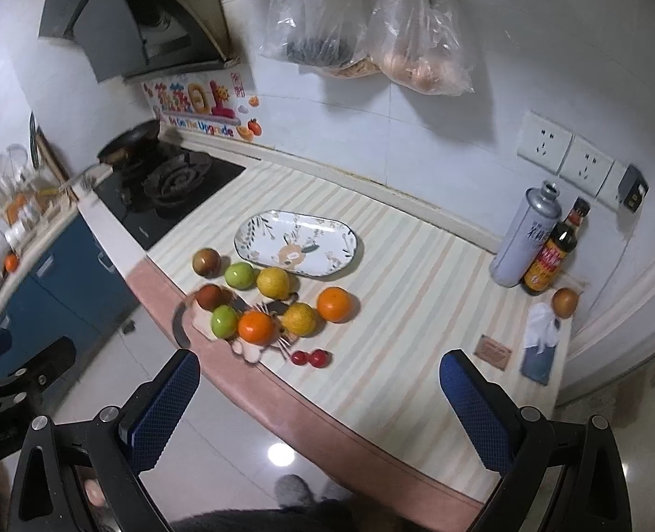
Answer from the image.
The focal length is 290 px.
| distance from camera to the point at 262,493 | 91.9 cm. |
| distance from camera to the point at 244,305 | 57.0 cm. |
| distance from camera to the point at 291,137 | 75.8 cm. |
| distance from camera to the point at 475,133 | 44.8 cm. |
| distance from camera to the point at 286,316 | 50.1 cm. |
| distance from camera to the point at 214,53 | 53.0 cm. |
